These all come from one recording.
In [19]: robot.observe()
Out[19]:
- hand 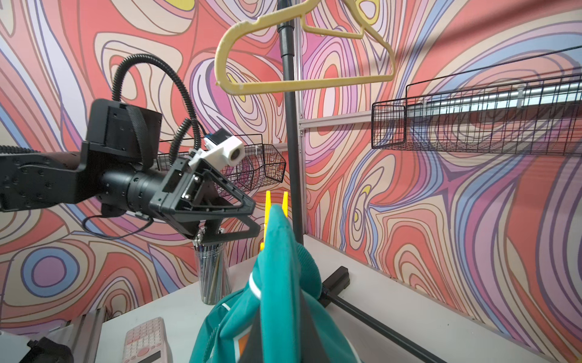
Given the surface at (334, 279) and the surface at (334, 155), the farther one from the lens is the surface at (334, 155).
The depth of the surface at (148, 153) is 256 millimeters.
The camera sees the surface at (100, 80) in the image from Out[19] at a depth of 509 millimeters.
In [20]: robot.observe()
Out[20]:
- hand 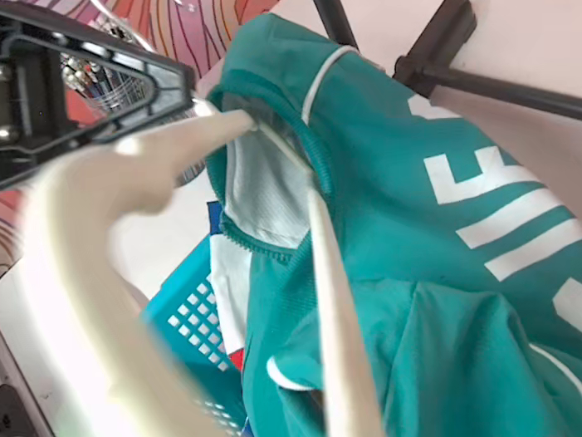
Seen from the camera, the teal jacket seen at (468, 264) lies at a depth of 293 millimeters.
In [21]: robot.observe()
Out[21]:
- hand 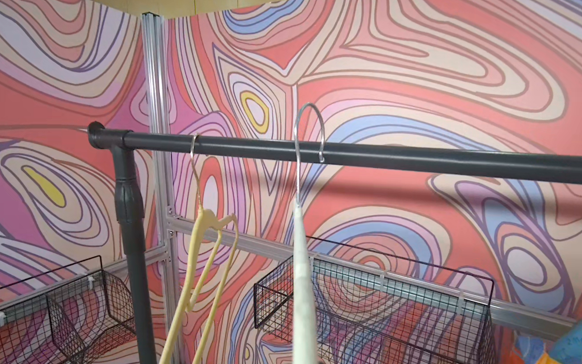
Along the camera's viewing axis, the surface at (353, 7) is 570 millimeters out.
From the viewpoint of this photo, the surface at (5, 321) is 557 millimeters away.
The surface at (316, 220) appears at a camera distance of 653 millimeters.
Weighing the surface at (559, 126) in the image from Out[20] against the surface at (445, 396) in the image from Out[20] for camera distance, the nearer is the surface at (445, 396) in the image from Out[20].
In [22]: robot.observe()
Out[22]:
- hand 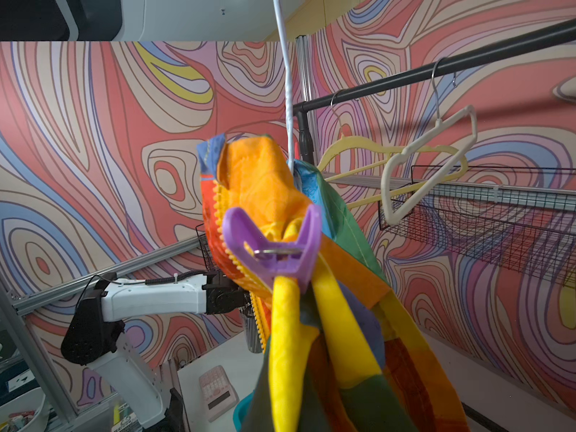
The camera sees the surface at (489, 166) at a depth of 569 millimeters.
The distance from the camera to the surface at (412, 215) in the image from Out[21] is 548 millimeters.
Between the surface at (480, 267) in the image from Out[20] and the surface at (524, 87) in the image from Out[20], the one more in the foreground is the surface at (480, 267) in the image from Out[20].
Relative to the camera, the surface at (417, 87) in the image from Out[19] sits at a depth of 517 millimeters.
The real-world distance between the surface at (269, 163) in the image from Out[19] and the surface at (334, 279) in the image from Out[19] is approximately 426 millimeters.
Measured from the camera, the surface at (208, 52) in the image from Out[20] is 833 millimeters away.
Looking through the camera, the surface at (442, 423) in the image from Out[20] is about 229 millimeters away.
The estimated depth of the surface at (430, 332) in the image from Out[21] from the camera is 551 millimeters.
